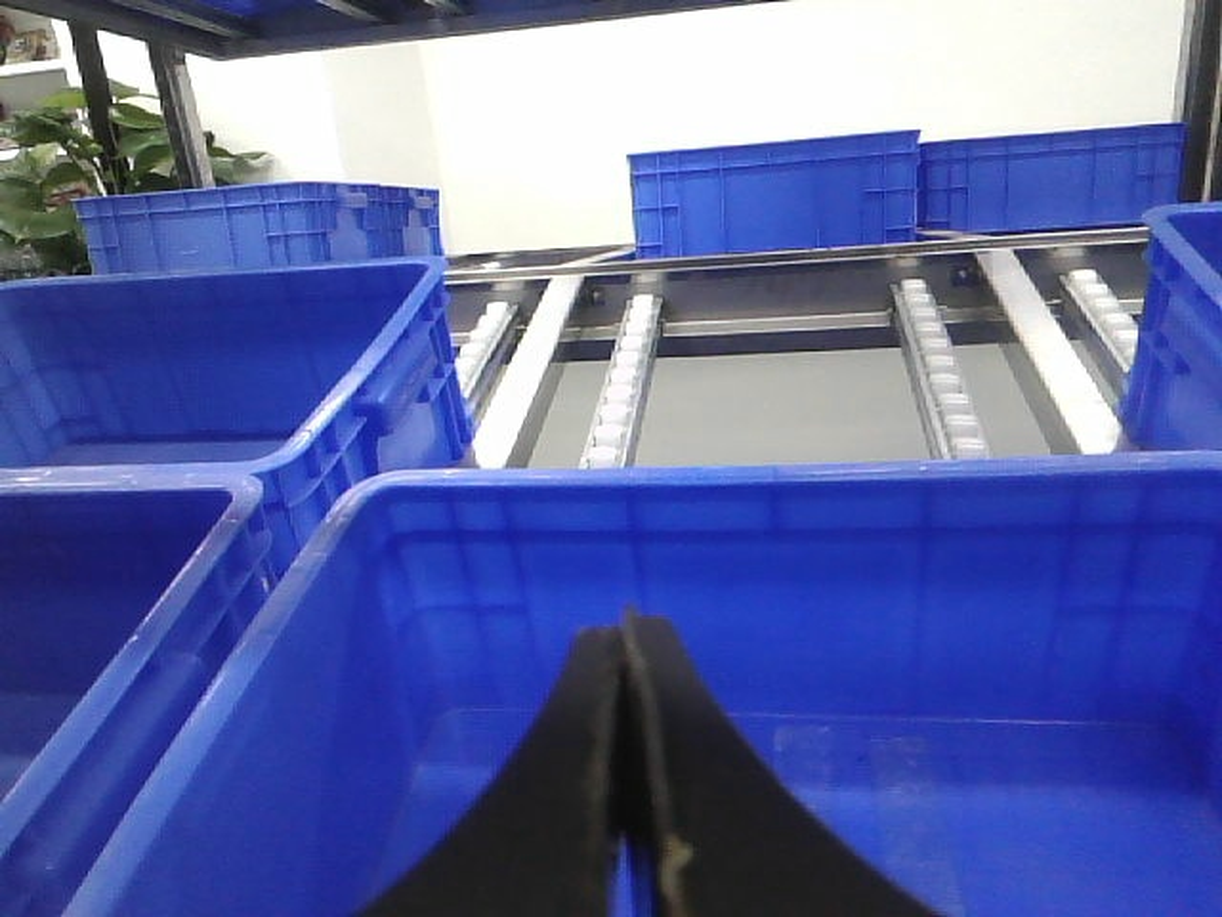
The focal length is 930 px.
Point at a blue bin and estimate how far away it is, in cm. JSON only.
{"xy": [965, 654], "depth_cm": 47.4}
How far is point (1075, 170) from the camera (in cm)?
154.8
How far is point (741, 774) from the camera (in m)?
0.080
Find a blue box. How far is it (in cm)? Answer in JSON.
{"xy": [825, 191], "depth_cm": 134.2}
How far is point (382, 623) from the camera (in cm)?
48.1
